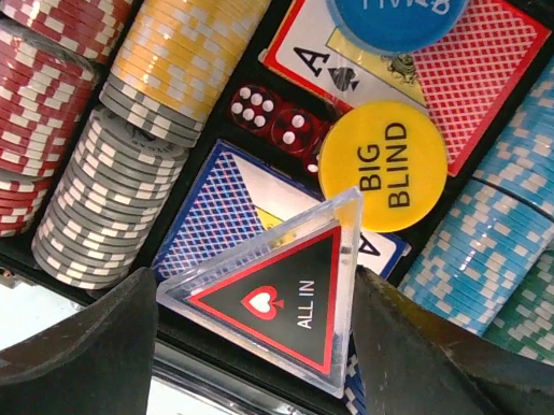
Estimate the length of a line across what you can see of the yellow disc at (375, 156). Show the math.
Actual size ~ 5.0 cm
Endpoints: (335, 124), (435, 204)
Size in the image = sqrt((435 - 335)**2 + (204 - 124)**2) = 128 px
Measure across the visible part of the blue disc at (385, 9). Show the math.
Actual size ~ 4.8 cm
Endpoints: (329, 9), (464, 9)
Size in the image = 464 - 329 = 135 px
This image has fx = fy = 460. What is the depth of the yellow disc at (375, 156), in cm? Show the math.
Depth = focal length * actual size / size in the image = 460 * 5.0 / 128 = 18.0 cm
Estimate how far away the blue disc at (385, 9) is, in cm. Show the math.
Depth = focal length * actual size / size in the image = 460 * 4.8 / 135 = 16.4 cm
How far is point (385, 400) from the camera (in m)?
0.108
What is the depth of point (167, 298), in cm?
14.6
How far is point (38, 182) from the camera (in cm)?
17.8
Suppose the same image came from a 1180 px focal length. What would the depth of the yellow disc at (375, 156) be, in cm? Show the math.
Depth = focal length * actual size / size in the image = 1180 * 5.0 / 128 = 46.1 cm
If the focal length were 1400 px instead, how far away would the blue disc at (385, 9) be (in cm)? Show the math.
Depth = focal length * actual size / size in the image = 1400 * 4.8 / 135 = 49.8 cm
